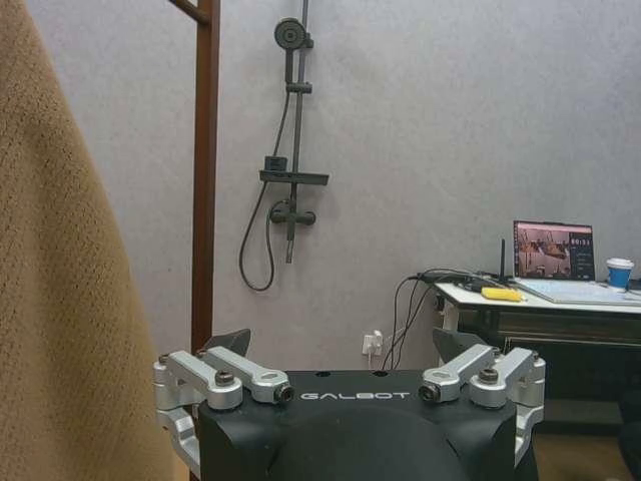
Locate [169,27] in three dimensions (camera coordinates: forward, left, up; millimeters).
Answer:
(1618, 635, 898)

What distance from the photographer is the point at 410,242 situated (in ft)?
5.725

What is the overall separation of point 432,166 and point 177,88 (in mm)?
1128

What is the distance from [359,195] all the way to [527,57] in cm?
92.0

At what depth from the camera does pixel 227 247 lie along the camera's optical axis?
172.5 centimetres

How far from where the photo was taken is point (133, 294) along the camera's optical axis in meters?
0.316

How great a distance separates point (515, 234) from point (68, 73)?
1.937 meters

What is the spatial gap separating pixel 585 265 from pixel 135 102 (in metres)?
1.961

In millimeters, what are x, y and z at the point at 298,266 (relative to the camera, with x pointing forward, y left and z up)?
(1741, 107, -92)

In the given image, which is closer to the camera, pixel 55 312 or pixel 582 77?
pixel 55 312

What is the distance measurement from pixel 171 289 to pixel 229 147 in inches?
26.33

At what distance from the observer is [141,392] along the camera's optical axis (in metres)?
0.313

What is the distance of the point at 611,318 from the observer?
4.386ft

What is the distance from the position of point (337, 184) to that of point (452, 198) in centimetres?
50.8

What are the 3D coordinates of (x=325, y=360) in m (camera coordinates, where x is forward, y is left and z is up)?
(1.798, -0.008, -0.524)

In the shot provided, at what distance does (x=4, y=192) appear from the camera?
24.6cm

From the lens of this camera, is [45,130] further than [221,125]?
No

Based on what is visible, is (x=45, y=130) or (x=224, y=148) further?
(x=224, y=148)

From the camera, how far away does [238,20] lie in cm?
162.1

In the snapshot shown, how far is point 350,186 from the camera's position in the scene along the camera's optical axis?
1711 millimetres

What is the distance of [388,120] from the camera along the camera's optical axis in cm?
168.3
